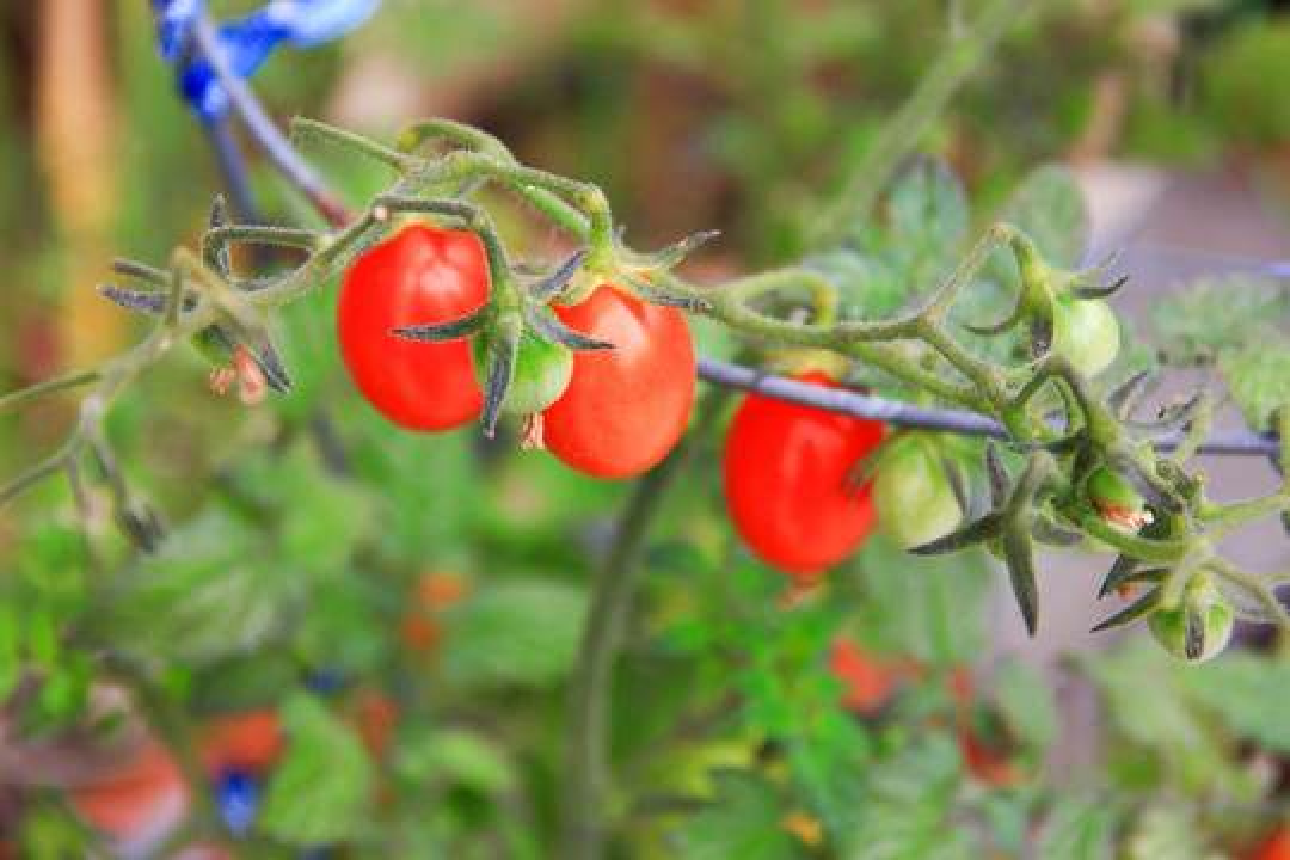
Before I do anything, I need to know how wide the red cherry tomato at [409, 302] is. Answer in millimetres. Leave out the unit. 22
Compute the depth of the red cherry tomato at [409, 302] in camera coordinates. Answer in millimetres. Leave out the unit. 304
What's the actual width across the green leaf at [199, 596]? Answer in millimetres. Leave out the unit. 29
